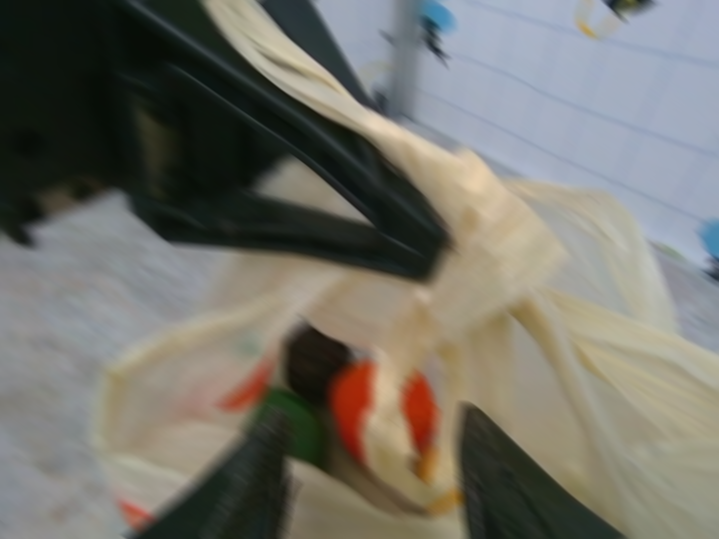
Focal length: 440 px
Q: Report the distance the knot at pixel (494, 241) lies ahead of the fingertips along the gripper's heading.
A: Around 0.5 cm.
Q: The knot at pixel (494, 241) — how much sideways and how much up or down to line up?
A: Right 2.2 cm, then up 4.2 cm.
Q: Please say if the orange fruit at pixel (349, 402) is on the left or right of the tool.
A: Left.
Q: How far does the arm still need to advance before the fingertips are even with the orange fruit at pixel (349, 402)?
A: Around 15.0 cm.
